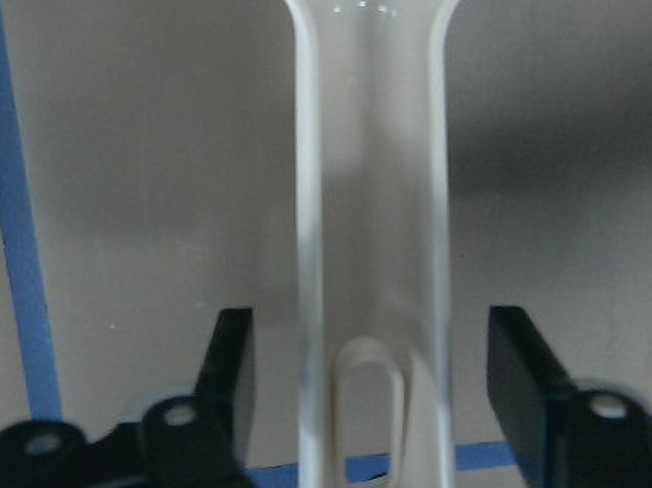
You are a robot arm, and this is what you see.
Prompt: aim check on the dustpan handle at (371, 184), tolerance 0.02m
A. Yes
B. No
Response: B.

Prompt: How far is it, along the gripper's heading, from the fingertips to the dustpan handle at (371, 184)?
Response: 1.2cm

